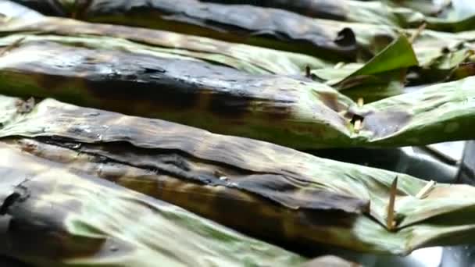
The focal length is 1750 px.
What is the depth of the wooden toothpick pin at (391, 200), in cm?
87.5
